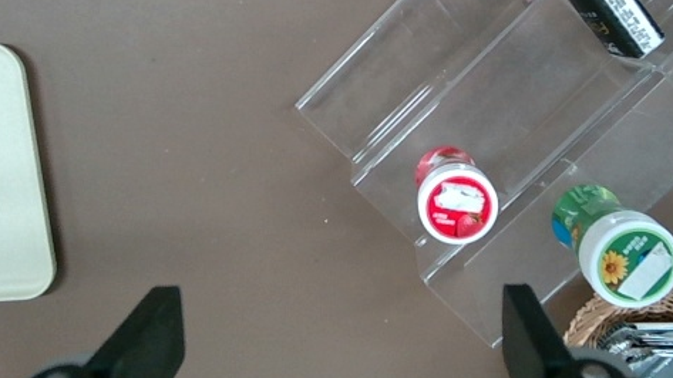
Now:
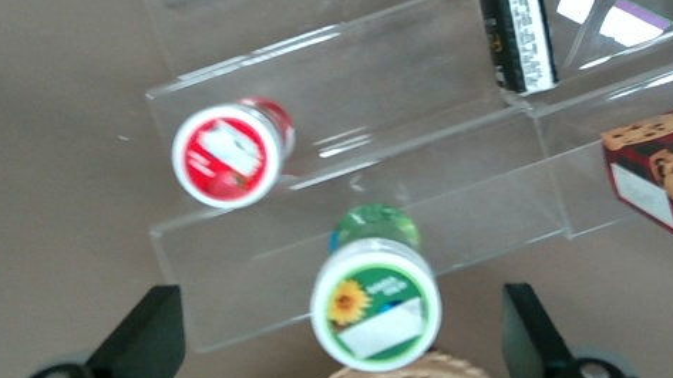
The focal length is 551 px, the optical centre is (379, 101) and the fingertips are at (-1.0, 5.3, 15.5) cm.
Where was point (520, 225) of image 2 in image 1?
out of view
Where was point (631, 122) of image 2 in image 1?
out of view
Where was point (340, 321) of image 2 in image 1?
[615, 281]
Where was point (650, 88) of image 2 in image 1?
out of view
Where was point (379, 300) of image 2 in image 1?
[634, 256]
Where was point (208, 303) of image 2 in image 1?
[478, 311]
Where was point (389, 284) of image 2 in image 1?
[636, 242]
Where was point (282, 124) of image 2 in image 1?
[469, 161]
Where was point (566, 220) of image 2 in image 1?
out of view
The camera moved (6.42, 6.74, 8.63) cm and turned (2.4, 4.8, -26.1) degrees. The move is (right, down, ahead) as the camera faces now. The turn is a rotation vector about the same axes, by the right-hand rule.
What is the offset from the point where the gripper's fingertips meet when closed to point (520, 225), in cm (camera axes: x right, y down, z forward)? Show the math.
Match in image 1: out of view, so can't triangulate
Depth by eye: about 31.9 cm
Right of the camera = (x - centre x) * depth / focal length = (520 - 379) * 31.9 / 551 = 8.2 cm
Down from the camera = (y - centre y) * depth / focal length = (225 - 101) * 31.9 / 551 = 7.2 cm
From the fingertips = (right, down, depth) - fingertips = (8.2, 7.2, 31.9) - (-1.0, 5.3, 15.5) = (9.2, 1.9, 16.4) cm
Between the fingers? no
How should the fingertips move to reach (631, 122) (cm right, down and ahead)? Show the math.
Match in image 1: out of view, so can't triangulate
Depth by eye: about 31.3 cm
Right of the camera = (x - centre x) * depth / focal length = (631 - 379) * 31.3 / 551 = 14.3 cm
Down from the camera = (y - centre y) * depth / focal length = (122 - 101) * 31.3 / 551 = 1.2 cm
From the fingertips = (right, down, depth) - fingertips = (14.3, 1.2, 31.3) - (-1.0, 5.3, 15.5) = (15.3, -4.1, 15.8) cm
Between the fingers? no
